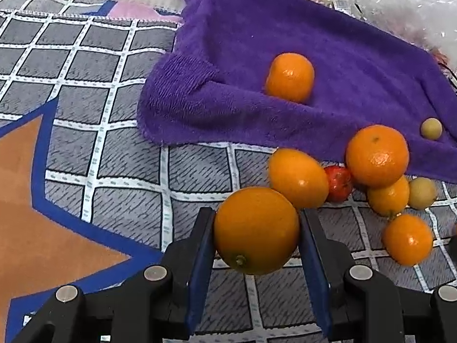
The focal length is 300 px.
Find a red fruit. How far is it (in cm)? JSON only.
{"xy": [338, 183], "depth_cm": 17.9}
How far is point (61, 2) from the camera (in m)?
0.224
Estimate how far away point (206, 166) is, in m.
0.172
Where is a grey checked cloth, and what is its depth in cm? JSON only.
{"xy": [18, 55], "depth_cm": 17.0}
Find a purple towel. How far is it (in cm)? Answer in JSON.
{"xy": [359, 82], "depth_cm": 30.0}
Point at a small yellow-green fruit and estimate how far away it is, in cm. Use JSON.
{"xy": [431, 128], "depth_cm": 27.1}
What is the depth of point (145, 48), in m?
0.212
